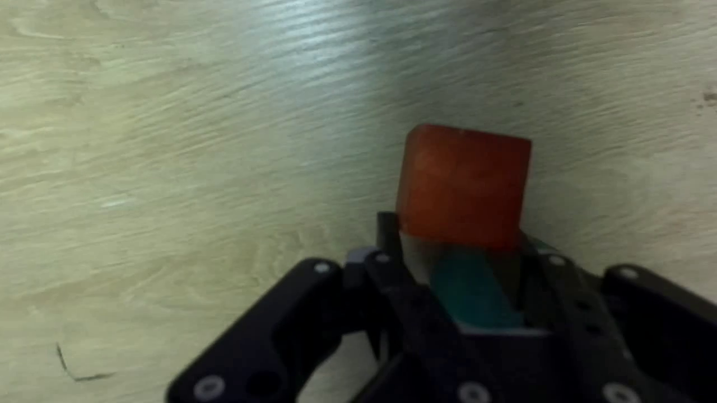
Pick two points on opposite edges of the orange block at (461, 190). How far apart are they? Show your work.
Actual span: about 4.2 cm
Opposite edges: (454, 243), (471, 130)
Span in pixels = sqrt((471 - 454)^2 + (243 - 130)^2) = 114 px
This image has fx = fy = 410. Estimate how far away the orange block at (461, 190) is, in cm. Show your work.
Distance from the camera = focal length * actual span / span in pixels = 410 * 4.2 / 114 = 15.1 cm
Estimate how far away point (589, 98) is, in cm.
23.7
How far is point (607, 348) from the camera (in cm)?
8.2
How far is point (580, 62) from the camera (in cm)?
23.5
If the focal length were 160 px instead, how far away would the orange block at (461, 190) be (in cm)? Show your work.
Distance from the camera = focal length * actual span / span in pixels = 160 * 4.2 / 114 = 5.9 cm
